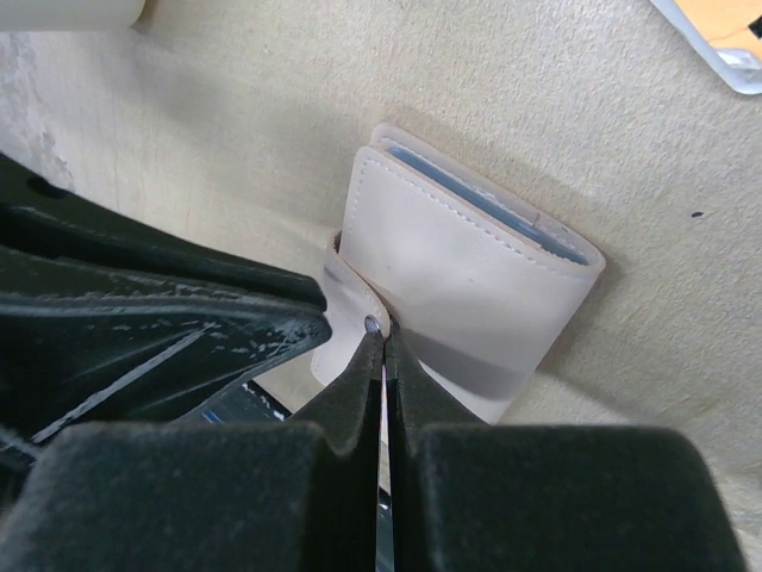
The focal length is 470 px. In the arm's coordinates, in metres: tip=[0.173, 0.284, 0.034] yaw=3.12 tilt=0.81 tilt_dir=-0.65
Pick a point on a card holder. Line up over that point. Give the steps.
Card holder: at (480, 274)
Spot straight below the gripper: (430, 313)
Offset right in the picture ≈ 0.028 m
Offset up in the picture ≈ 0.030 m
Picture right, in the arm's axes = (cos(yaw), sin(yaw)) = (cos(3.12), sin(3.12)) = (-1.000, 0.022)
Picture up, in the arm's axes = (-sin(yaw), cos(yaw)) = (-0.022, -1.000)
Move = offset right · picture right + offset up · picture up = 0.028 · (-1.000, 0.022) + 0.030 · (-0.022, -1.000) = (-0.029, -0.029) m
Target = tip + move = (0.173, 0.284) + (-0.029, -0.029) = (0.144, 0.255) m
Length of the move = √((-0.029)² + (-0.029)²) = 0.041 m
Lined up to begin with (within 0.02 m)? 0.041 ≥ 0.02, so no
